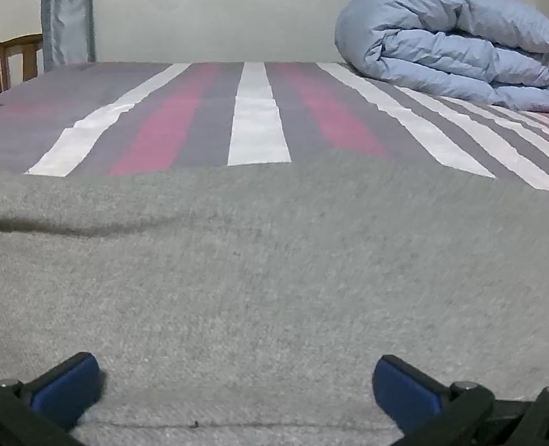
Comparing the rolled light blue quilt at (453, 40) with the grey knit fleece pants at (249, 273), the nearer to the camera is the grey knit fleece pants.
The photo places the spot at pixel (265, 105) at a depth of 0.544 meters.
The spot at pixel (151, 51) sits 1.540 meters from the camera.
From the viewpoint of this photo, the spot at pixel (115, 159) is 0.361 meters away.
